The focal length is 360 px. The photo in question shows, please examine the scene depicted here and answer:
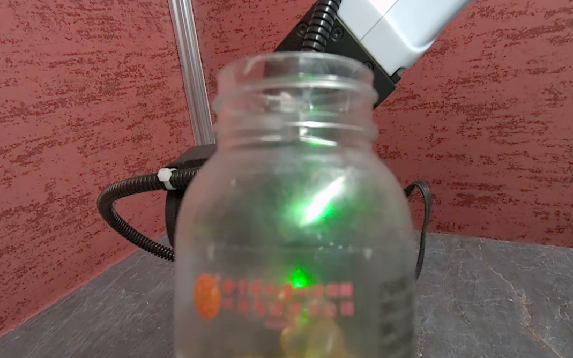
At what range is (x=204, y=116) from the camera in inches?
31.75

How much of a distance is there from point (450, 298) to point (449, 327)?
0.05m

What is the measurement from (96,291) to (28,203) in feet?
0.51

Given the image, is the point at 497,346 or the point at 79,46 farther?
the point at 79,46

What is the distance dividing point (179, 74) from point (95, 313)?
18.31 inches

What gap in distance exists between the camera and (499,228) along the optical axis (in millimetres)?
601

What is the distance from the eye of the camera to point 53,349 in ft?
1.47

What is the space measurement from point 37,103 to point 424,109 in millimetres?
594

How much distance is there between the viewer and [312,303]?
0.182ft

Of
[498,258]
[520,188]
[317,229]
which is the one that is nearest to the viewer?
[317,229]

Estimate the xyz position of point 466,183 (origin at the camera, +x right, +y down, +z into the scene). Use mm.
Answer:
(302, 6, 602)

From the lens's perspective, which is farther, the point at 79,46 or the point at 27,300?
the point at 79,46

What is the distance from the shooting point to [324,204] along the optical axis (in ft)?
0.19

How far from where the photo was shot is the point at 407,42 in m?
0.18

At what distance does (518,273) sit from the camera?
46.3cm

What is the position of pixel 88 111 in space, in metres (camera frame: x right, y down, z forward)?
(-0.324, -0.104, 0.597)

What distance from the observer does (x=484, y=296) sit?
43.2 cm

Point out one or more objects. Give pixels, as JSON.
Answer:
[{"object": "open bottle", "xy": [294, 240]}]
